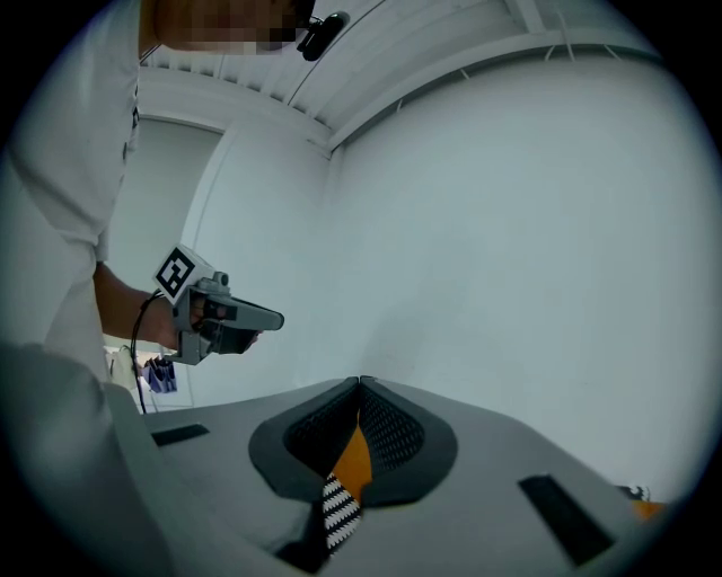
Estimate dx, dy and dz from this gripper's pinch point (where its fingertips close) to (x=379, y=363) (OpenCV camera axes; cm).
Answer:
(9.7, 32.4, 76.2)

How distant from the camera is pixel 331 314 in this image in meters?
1.229

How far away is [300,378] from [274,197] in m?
1.591

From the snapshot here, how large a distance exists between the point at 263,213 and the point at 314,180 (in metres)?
0.637

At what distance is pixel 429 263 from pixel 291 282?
111.6 cm

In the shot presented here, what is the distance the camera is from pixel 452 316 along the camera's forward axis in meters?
0.633

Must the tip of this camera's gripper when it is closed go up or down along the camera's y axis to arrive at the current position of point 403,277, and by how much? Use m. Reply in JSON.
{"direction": "up", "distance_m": 0.132}

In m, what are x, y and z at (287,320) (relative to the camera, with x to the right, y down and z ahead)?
(-0.639, 0.230, 1.353)

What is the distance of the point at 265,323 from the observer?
0.204m

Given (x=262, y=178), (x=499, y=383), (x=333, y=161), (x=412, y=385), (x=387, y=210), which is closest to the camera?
(x=499, y=383)

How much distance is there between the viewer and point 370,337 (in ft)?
3.068

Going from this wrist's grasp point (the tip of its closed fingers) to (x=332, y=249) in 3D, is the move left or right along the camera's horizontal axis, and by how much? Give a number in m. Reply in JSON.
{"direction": "left", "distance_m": 0.241}

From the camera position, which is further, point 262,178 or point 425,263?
point 262,178

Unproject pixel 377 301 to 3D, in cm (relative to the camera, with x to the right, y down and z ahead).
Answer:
(8.1, 4.5, 93.6)

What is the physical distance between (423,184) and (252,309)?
98.2 centimetres

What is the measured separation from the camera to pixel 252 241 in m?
1.158

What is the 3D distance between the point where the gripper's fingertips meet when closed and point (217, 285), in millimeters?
237

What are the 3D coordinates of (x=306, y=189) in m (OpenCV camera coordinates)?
(-0.541, -0.994, 1.431)

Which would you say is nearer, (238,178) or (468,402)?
(468,402)

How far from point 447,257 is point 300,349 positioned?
133.6 cm

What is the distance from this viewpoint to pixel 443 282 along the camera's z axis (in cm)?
67.8

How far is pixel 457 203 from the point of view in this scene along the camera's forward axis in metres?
0.657

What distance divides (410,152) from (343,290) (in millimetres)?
1026

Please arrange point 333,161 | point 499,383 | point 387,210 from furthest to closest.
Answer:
point 333,161, point 387,210, point 499,383

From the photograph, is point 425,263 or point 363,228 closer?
point 425,263

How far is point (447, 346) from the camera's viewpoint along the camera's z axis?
0.631 metres

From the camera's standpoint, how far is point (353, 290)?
108.8 centimetres
